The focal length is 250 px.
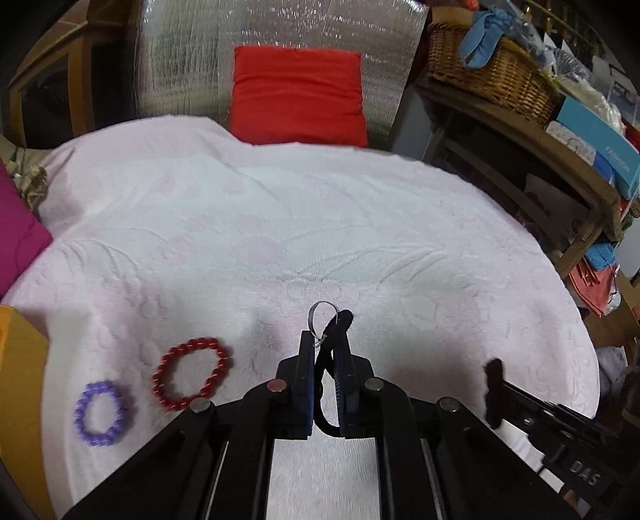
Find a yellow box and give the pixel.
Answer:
(19, 360)

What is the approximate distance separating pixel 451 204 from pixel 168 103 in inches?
36.54

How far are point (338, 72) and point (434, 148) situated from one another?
0.572m

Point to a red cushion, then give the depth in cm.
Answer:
(297,96), 54.8 cm

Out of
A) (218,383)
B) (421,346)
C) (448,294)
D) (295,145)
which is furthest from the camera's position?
(295,145)

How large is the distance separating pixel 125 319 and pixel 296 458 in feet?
0.603

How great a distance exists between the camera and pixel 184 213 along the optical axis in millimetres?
278

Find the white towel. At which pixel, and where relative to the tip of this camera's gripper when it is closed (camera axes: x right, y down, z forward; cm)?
[320, 224], offset (0.1, -9.5, 15.9)

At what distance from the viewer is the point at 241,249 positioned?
244 mm

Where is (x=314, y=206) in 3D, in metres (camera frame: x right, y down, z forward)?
(-0.007, -0.090, 0.315)

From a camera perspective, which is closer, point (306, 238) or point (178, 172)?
point (306, 238)

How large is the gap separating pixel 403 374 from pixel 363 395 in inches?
4.91

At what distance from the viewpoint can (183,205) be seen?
29.1 cm

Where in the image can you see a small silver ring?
(322,316)

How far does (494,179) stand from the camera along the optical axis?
0.677 m

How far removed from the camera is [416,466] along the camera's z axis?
43mm

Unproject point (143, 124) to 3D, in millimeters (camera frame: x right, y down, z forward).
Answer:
(-382, -327, 354)

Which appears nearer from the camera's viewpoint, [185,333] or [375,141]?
[185,333]

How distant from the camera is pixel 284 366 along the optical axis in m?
0.095

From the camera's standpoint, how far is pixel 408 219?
33.4cm

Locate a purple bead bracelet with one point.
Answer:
(101, 413)

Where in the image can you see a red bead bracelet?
[191, 374]

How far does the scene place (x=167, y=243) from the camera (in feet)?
0.780
